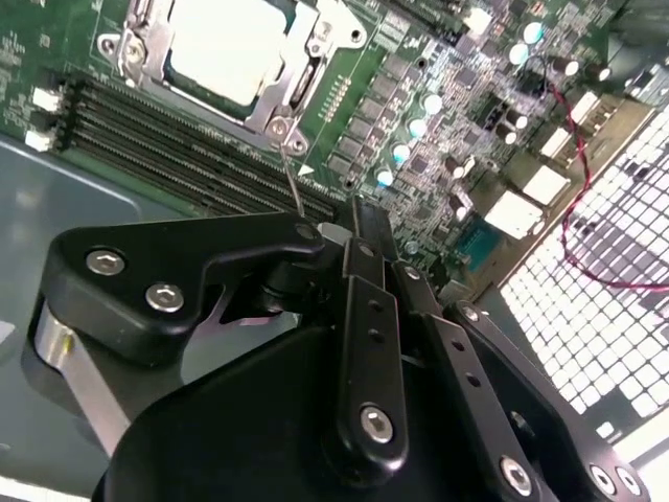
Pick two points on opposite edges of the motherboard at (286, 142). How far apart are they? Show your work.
Physical size ≈ 25.1 cm
Opposite edges: (25, 142), (571, 142)
Apparent size = 571 − 25 = 546 px
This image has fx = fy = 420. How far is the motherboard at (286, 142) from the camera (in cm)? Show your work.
Depth = focal length × physical size ÷ apparent size = 420 × 25.1 ÷ 546 = 19.3 cm
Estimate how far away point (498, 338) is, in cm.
11.5
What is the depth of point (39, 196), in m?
0.195
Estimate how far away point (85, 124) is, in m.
0.196
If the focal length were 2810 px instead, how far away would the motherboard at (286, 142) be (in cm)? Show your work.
Depth = focal length × physical size ÷ apparent size = 2810 × 25.1 ÷ 546 = 129.2 cm
